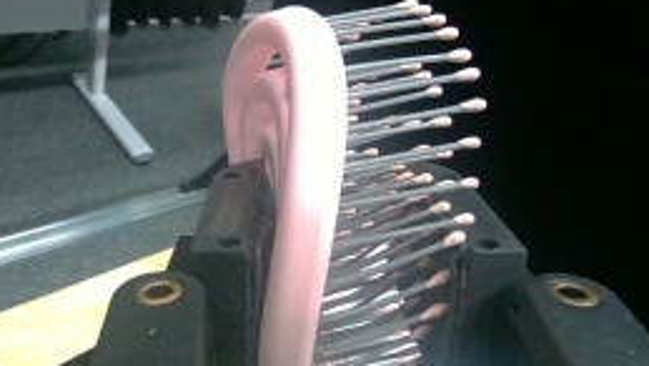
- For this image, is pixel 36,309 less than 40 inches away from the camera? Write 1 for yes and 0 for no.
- 1
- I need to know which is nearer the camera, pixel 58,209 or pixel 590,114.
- Pixel 590,114
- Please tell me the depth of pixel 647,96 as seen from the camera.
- About 35.7 inches
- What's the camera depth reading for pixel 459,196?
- About 3.6 inches
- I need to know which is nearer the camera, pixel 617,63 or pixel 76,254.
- Pixel 617,63
